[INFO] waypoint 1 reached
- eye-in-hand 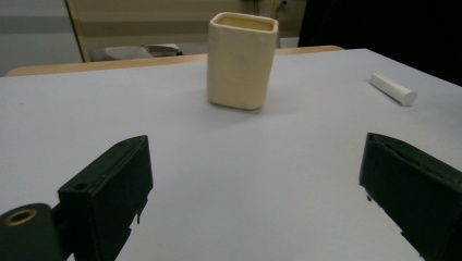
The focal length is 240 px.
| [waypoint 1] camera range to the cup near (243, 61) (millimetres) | 286 |
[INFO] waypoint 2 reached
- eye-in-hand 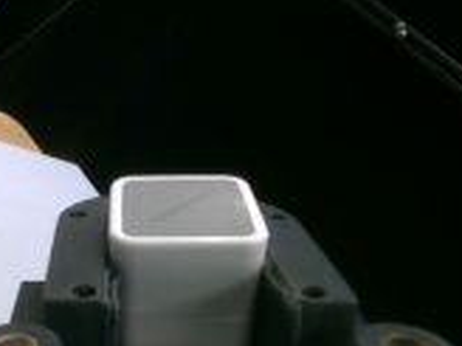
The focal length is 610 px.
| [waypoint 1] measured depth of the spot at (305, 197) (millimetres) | 223 |
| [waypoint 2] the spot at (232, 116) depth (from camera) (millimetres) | 1431 |
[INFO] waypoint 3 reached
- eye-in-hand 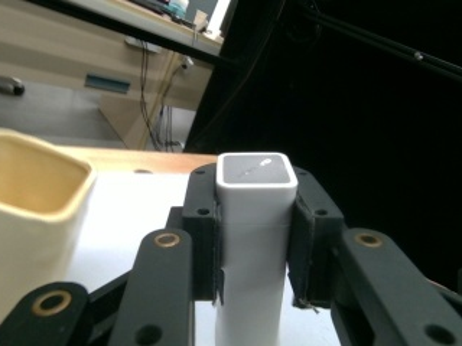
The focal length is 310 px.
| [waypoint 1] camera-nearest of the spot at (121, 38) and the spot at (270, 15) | spot at (121, 38) |
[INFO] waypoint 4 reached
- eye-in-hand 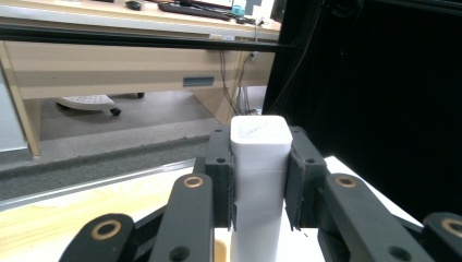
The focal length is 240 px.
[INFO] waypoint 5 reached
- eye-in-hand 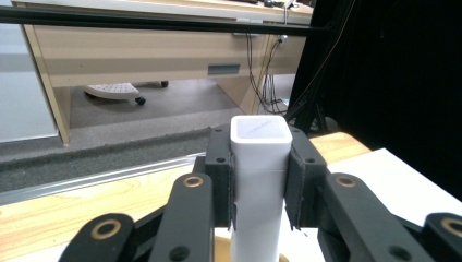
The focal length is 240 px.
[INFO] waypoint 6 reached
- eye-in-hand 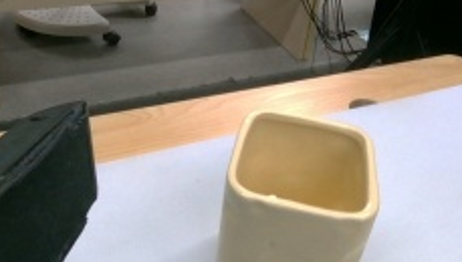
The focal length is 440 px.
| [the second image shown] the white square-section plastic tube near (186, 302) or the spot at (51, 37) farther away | spot at (51, 37) |
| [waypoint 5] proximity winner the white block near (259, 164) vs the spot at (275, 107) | white block near (259, 164) |
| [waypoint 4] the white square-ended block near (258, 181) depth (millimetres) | 92 |
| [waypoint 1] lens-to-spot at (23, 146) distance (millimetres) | 242 |
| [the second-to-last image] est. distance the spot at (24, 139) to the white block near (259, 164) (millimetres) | 1458 |
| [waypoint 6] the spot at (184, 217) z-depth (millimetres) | 355 |
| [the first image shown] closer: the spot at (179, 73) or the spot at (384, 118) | spot at (384, 118) |
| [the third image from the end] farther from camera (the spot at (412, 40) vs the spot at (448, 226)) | spot at (412, 40) |
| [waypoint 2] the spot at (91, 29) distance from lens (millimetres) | 1501 |
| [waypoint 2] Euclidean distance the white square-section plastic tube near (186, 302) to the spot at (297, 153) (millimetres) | 1266 |
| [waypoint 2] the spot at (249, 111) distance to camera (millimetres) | 1413 |
